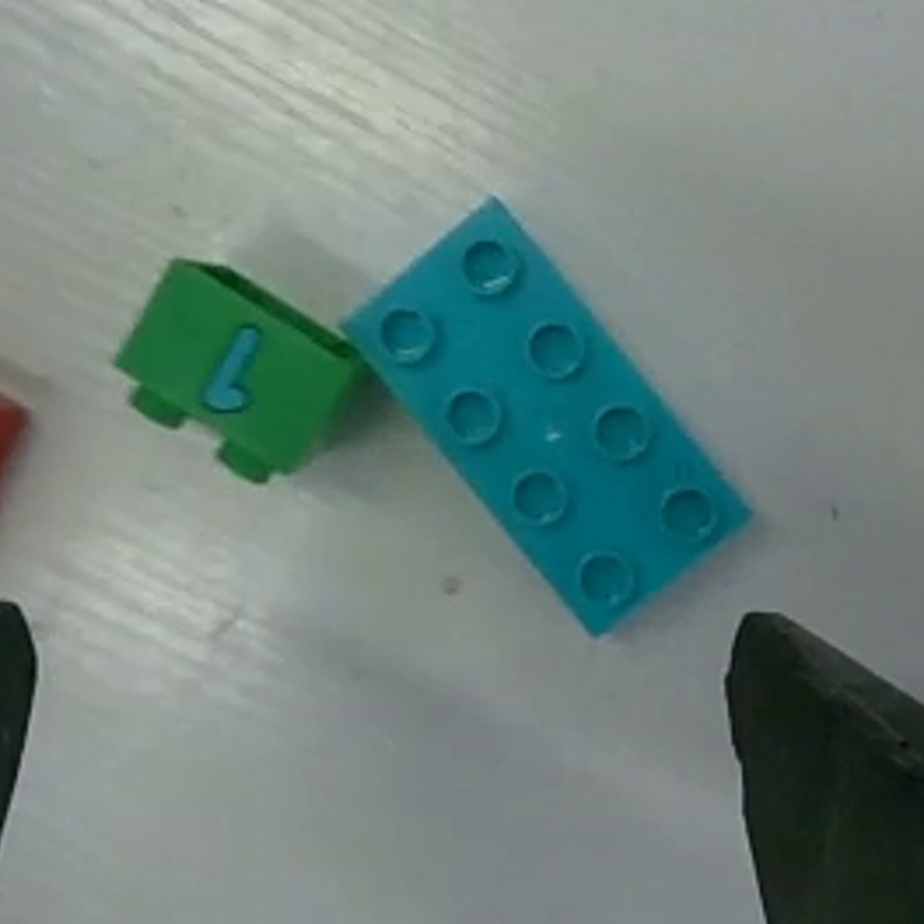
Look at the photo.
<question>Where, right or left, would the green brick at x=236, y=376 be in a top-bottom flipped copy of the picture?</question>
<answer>left</answer>
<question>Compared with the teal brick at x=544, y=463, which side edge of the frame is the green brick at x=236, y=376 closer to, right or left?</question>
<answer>left</answer>
